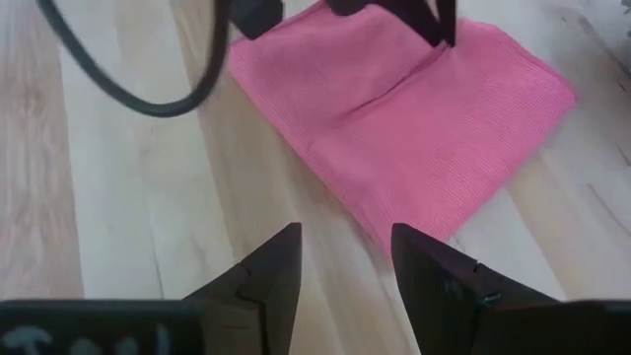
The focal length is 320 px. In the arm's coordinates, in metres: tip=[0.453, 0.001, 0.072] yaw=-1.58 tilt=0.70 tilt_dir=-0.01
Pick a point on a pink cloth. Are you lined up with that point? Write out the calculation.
Pink cloth: pixel (415, 121)
Going straight down, the gripper lands at: (335, 258)
Offset right in the image ≈ 0.054 m
Offset up in the image ≈ 0.089 m
Image right, in the arm's axes = (cos(yaw), sin(yaw)) = (cos(-1.58), sin(-1.58)) = (-0.009, -1.000)
Image up, in the arm's axes = (-sin(yaw), cos(yaw)) = (1.000, -0.009)
Move = offset right × image right + offset up × image up = 0.054 × (-0.009, -1.000) + 0.089 × (1.000, -0.009) = (0.089, -0.055) m
Target = tip + move = (0.453, 0.001) + (0.089, -0.055) = (0.542, -0.054) m
Distance to move = √(0.089² + (-0.055)²) = 0.105 m
Lined up (within 0.02 m)? 0.105 ≥ 0.02, so no
